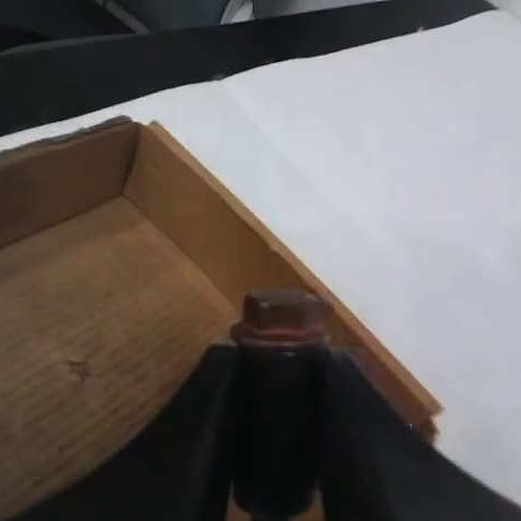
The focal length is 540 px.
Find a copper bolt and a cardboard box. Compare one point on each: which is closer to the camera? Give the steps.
Copper bolt: at (283, 316), depth ≈ 10.7 cm
Cardboard box: at (27, 209), depth ≈ 20.0 cm
Depths: 10.7 < 20.0
Answer: copper bolt
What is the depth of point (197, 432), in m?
0.081
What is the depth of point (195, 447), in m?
0.077
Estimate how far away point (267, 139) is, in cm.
29.5
